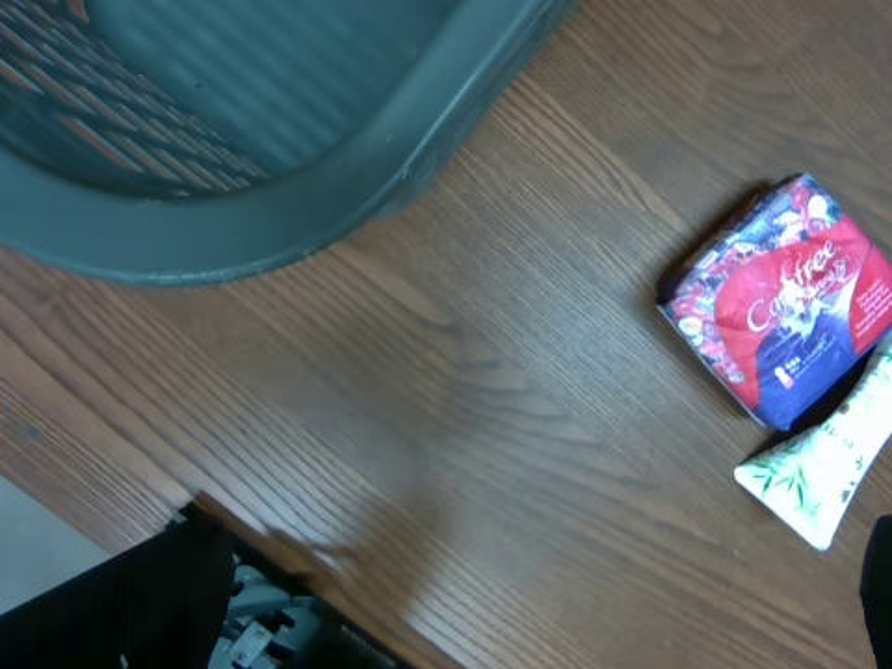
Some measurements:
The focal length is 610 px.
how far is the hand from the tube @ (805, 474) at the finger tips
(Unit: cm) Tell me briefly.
The straight-line distance between the gripper tips and the tube @ (805, 474) is 36.0 cm.
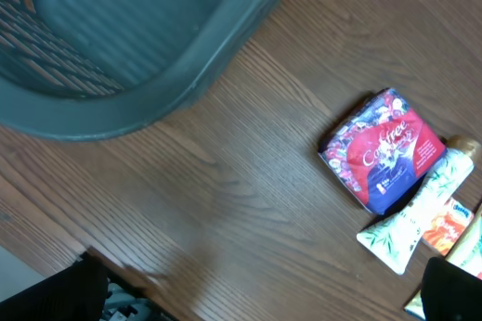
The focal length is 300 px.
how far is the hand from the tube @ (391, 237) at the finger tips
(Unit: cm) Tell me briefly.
The straight-line distance between the gripper tips and the tube @ (391, 237) is 36.1 cm.
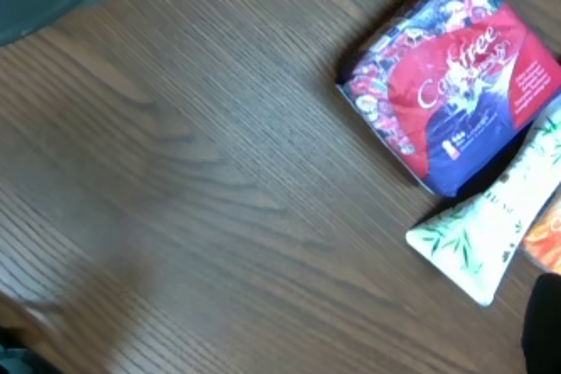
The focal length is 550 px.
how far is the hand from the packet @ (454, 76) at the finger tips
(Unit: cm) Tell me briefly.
The straight-line distance between the gripper tips and the packet @ (454, 76) is 33.0 cm.
